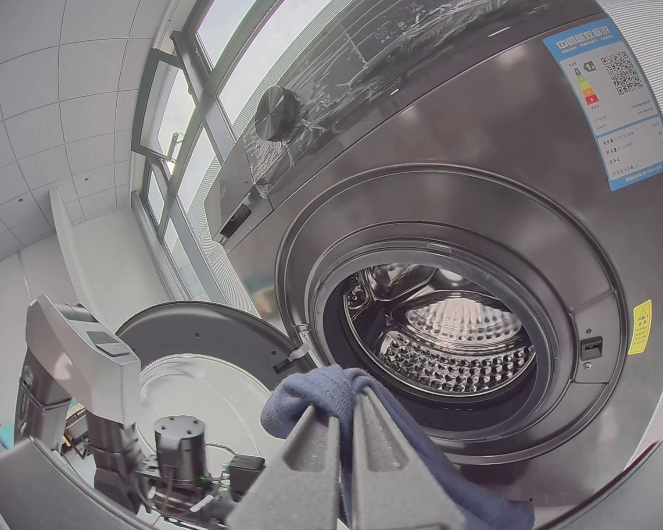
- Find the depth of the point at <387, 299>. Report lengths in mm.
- around 605 millimetres
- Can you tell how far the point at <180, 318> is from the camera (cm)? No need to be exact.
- around 32 centimetres
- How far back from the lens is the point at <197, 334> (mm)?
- around 325 millimetres
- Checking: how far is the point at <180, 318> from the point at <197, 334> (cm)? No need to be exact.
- around 4 centimetres
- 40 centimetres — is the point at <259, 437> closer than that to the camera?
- yes
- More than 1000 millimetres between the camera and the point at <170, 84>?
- yes
